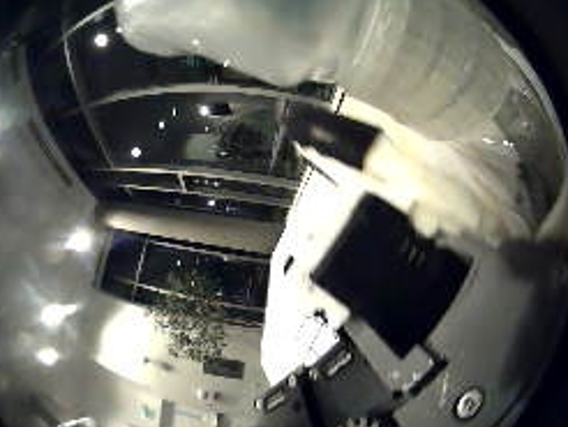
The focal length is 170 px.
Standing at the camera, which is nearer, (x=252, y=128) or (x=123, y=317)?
(x=123, y=317)

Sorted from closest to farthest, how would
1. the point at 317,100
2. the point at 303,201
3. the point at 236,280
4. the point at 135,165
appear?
the point at 303,201 < the point at 317,100 < the point at 135,165 < the point at 236,280

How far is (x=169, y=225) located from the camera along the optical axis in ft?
8.697

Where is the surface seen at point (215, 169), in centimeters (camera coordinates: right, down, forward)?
(-92.4, -62.2, 227.0)

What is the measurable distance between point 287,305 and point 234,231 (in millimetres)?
2145

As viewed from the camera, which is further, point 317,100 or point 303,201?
point 317,100

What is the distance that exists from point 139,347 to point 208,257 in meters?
2.520

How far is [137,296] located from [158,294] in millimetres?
522

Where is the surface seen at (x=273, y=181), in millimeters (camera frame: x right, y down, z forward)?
(-135, -443, 2372)

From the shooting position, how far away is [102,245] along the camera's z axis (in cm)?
267.3

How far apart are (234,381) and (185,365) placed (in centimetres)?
92.4

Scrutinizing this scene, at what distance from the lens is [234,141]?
14.900 feet

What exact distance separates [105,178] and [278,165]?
3.912 m

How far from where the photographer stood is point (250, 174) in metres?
2.323

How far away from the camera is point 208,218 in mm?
2811

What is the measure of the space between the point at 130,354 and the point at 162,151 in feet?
16.596

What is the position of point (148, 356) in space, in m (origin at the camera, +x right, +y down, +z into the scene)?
(-2.387, 2.609, 1.916)

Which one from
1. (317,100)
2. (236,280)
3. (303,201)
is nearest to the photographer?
(303,201)

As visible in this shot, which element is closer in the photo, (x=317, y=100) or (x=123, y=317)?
(x=317, y=100)

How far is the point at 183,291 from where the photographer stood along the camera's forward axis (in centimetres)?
201.1

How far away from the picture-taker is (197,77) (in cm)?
299.7

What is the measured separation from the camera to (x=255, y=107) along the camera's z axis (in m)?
4.531

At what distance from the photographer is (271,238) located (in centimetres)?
285.0
